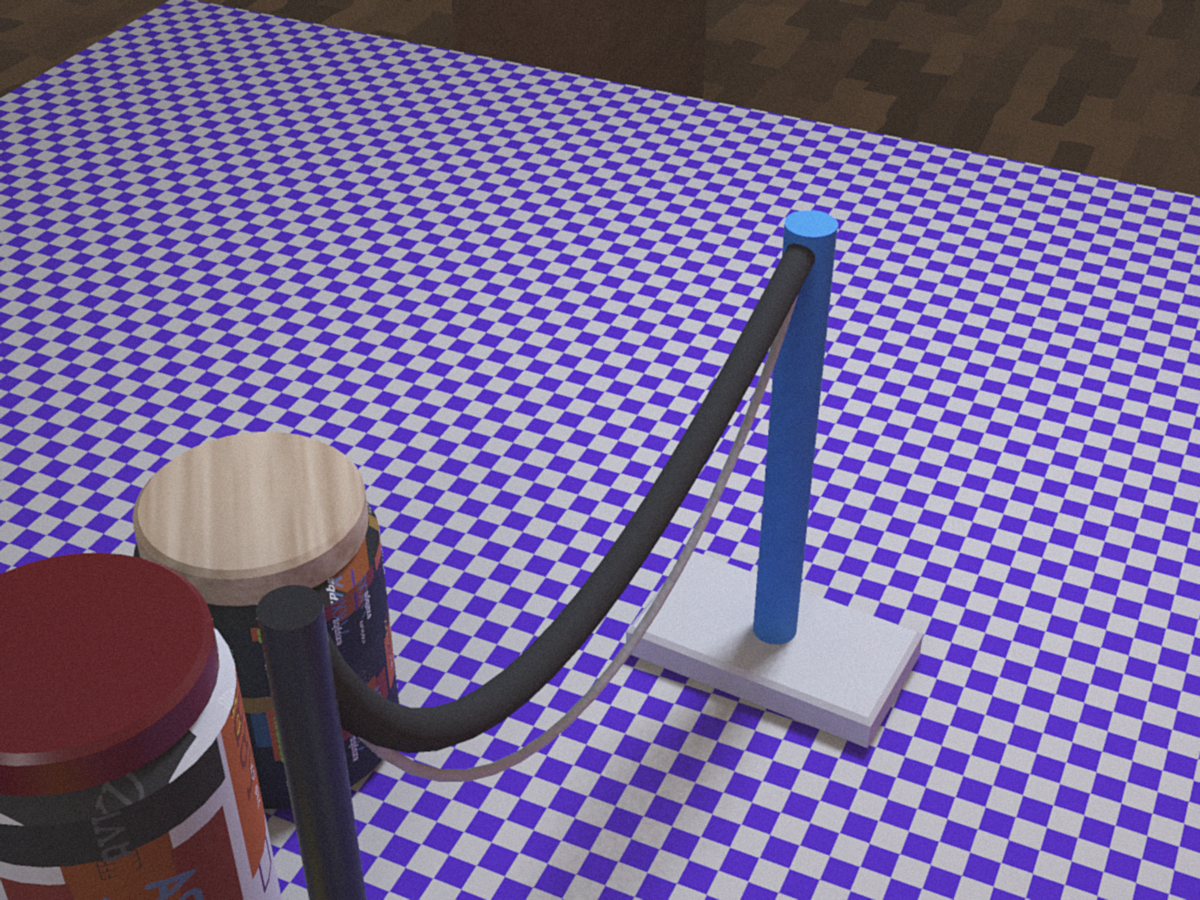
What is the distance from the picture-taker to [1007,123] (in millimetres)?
2544

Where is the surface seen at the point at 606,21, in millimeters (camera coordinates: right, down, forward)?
(9, -576, 2147)

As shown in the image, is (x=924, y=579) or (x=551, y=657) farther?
(x=924, y=579)

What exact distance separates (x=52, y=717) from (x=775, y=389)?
0.254 meters

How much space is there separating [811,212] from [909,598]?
0.656 ft

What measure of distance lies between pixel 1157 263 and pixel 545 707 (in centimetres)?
44.6

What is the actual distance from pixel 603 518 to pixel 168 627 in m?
0.289

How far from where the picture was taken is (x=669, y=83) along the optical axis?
241.7cm

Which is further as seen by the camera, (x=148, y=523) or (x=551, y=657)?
(x=148, y=523)

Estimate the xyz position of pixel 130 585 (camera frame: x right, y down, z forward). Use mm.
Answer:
(-125, 36, 427)

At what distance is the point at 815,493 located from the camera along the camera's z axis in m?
0.692

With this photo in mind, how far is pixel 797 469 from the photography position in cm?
54.7

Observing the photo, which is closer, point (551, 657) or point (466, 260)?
point (551, 657)

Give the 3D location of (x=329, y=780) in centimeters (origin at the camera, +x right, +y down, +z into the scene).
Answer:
(-5.4, 6.6, 31.9)

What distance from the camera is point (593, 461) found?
710mm

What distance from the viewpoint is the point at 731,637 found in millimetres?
601

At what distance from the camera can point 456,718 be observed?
0.368 metres

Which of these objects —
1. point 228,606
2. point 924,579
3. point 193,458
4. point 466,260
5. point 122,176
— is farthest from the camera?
point 122,176

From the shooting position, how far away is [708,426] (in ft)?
1.522

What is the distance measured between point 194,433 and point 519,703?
378 mm

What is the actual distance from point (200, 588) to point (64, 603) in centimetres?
7.2

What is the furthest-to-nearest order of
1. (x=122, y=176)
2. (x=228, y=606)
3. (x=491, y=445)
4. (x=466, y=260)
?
(x=122, y=176) > (x=466, y=260) > (x=491, y=445) > (x=228, y=606)

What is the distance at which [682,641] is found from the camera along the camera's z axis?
59.9 cm
